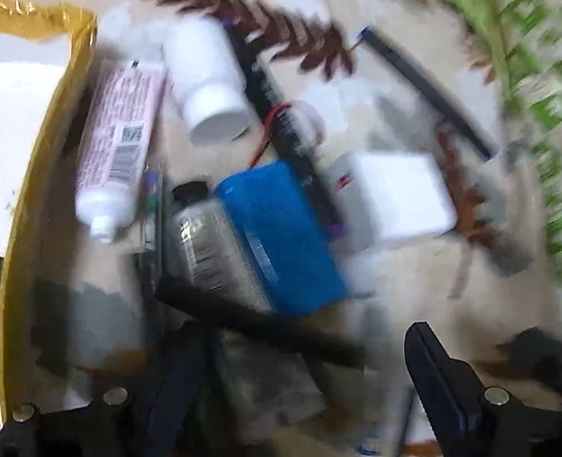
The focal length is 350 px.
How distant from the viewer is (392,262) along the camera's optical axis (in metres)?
0.169

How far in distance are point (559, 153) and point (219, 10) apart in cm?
28.8

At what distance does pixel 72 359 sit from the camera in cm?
10.4

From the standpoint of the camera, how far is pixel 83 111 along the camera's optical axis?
0.446ft

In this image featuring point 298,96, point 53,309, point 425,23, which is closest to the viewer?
point 53,309

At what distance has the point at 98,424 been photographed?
62mm

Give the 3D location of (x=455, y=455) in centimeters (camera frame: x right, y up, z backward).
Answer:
(4.0, -5.4, -6.1)

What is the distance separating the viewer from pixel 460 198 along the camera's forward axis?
21.0 cm

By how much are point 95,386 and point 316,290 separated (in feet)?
0.308

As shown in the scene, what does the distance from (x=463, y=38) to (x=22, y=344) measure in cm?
42.4

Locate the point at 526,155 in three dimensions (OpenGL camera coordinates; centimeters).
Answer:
(21.4, 6.6, -24.4)

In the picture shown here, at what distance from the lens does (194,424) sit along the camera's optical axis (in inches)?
4.37

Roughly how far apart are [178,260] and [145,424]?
0.219 feet

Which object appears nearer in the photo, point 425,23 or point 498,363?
point 498,363

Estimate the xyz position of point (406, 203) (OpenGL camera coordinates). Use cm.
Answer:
(5.8, 1.2, -15.4)

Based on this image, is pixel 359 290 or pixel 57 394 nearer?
pixel 57 394

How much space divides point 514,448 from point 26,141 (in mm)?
197

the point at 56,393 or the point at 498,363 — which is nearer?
the point at 56,393

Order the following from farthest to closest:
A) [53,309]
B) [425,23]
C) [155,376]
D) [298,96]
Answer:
[425,23] > [298,96] > [53,309] > [155,376]

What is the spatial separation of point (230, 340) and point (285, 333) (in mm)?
23

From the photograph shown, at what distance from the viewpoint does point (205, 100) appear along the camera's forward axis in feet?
0.453

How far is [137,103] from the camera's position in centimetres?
14.4

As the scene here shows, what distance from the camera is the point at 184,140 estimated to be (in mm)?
155
